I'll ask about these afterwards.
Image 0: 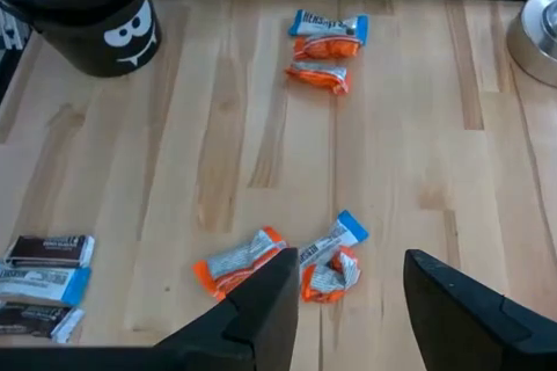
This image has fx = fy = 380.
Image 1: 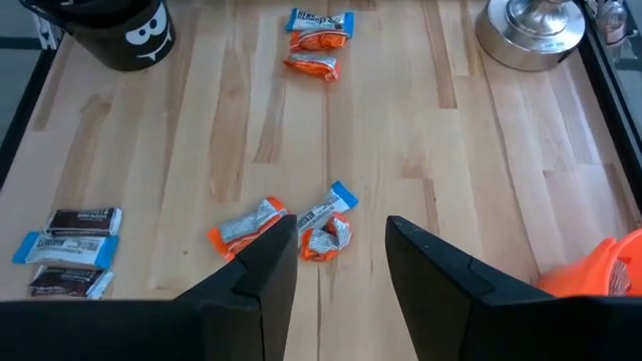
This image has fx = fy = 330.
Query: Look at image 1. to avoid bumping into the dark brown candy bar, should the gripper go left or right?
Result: right
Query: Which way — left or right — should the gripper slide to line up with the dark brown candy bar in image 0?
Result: left
